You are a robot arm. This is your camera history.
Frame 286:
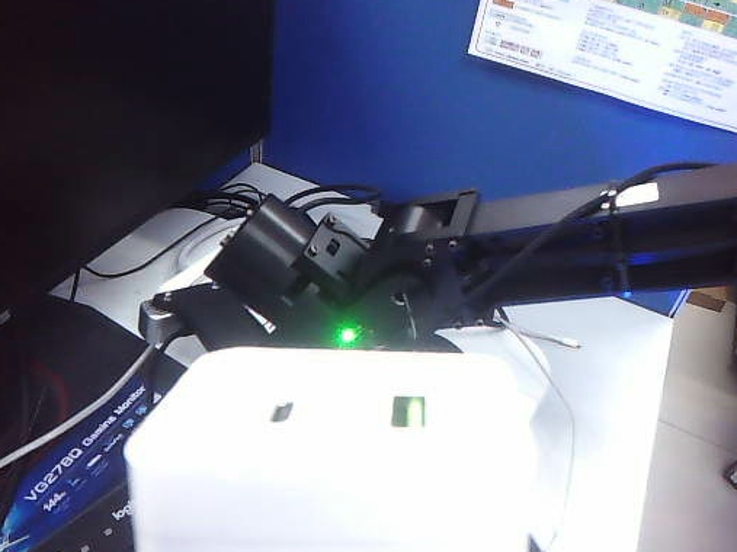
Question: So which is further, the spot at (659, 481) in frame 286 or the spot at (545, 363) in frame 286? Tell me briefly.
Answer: I think the spot at (659, 481) in frame 286.

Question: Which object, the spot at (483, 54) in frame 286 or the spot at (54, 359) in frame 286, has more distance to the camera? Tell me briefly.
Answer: The spot at (483, 54) in frame 286 is farther.

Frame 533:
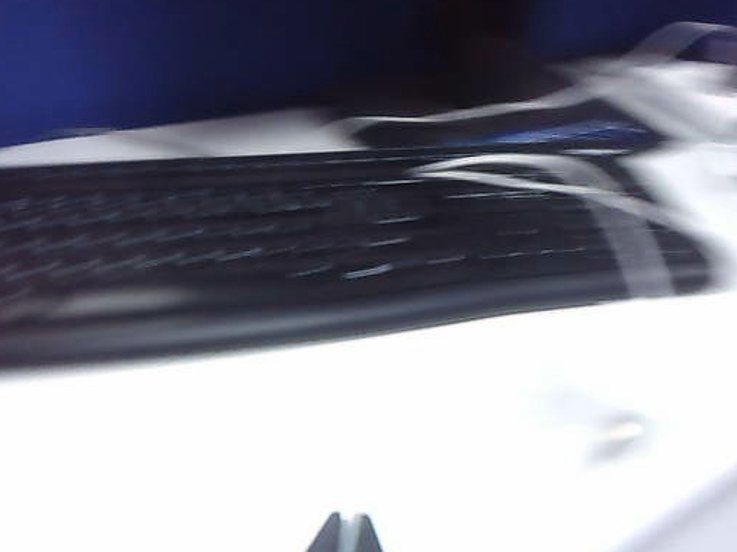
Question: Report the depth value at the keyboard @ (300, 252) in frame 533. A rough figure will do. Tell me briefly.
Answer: Roughly 346 millimeters from the viewpoint.

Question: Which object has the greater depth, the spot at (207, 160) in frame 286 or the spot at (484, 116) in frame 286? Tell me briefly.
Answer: It would be the spot at (484, 116) in frame 286.

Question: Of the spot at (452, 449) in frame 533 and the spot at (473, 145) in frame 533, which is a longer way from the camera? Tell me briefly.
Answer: The spot at (473, 145) in frame 533 is the farther one.

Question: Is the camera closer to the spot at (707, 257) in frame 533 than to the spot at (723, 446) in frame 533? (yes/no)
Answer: No

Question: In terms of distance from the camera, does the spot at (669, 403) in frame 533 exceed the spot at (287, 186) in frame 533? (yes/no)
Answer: No

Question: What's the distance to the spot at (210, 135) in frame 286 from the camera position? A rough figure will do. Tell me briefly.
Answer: 528 millimeters from the camera.

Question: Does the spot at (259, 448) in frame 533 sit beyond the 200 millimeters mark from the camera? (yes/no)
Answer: Yes

